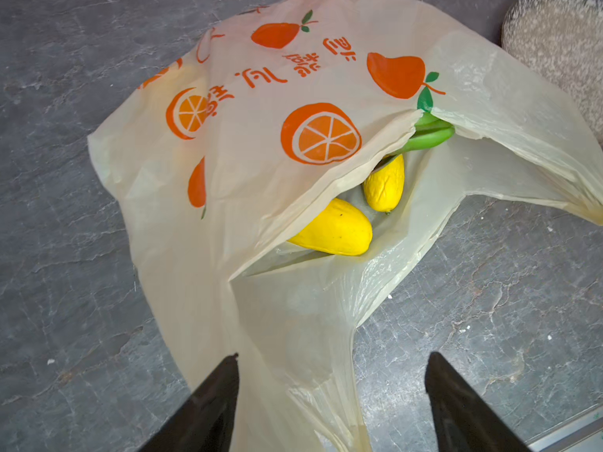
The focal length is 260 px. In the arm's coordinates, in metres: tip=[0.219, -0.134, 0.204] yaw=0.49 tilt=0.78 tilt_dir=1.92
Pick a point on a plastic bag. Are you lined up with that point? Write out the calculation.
Plastic bag: at (263, 125)
Where the gripper would land if lowered vertically: (307, 326)
Gap right in the image ~ -0.039 m
Gap up in the image ~ 0.129 m
Image right, in the arm's axes = (cos(yaw), sin(yaw)) = (cos(0.49), sin(0.49)) = (0.882, 0.471)
Image up, in the arm's axes = (-sin(yaw), cos(yaw)) = (-0.471, 0.882)
Move = gap right * image right + gap up * image up = -0.039 * (0.882, 0.471) + 0.129 * (-0.471, 0.882) = (-0.095, 0.095) m
New position = tip + move = (0.219, -0.134) + (-0.095, 0.095) = (0.124, -0.039) m
Length of the move = sqrt((-0.095)**2 + 0.095**2) = 0.134 m
Lined up (within 0.02 m)? 0.134 >= 0.02, so no
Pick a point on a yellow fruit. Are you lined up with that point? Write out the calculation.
Yellow fruit: at (383, 184)
Where the gripper would land if lowered vertically: (307, 326)
Gap right in the image ~ 0.076 m
Gap up in the image ~ 0.134 m
Image right, in the arm's axes = (cos(yaw), sin(yaw)) = (cos(0.49), sin(0.49)) = (0.882, 0.471)
Image up, in the arm's axes = (-sin(yaw), cos(yaw)) = (-0.471, 0.882)
Move = gap right * image right + gap up * image up = 0.076 * (0.882, 0.471) + 0.134 * (-0.471, 0.882) = (0.004, 0.154) m
New position = tip + move = (0.219, -0.134) + (0.004, 0.154) = (0.223, 0.020) m
Length of the move = sqrt(0.004**2 + 0.154**2) = 0.154 m
Lined up (within 0.02 m)? 0.154 >= 0.02, so no
